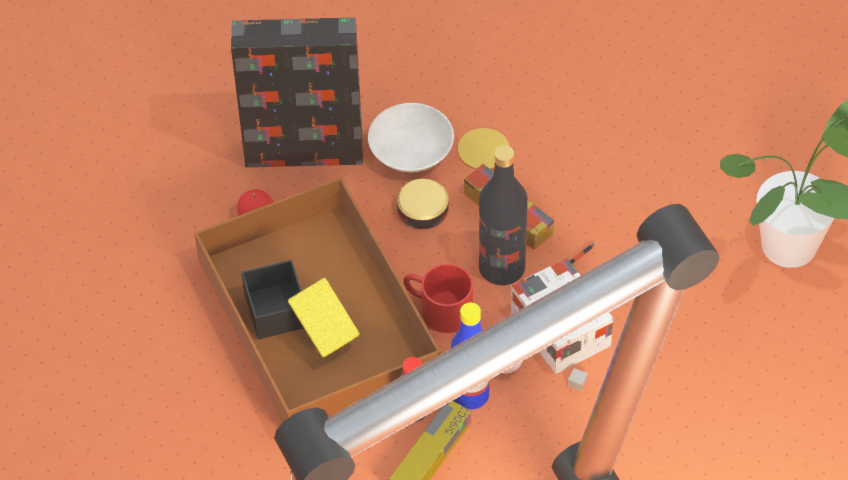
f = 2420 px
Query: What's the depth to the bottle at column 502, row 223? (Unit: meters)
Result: 3.8 m
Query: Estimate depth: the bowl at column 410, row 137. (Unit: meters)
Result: 4.1 m
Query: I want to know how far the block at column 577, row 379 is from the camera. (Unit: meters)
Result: 3.8 m
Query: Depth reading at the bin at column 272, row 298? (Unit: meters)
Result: 3.9 m
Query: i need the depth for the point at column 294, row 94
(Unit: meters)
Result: 3.9 m
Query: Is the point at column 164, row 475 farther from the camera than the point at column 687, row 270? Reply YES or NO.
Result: YES
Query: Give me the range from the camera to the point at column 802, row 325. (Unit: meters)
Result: 3.9 m
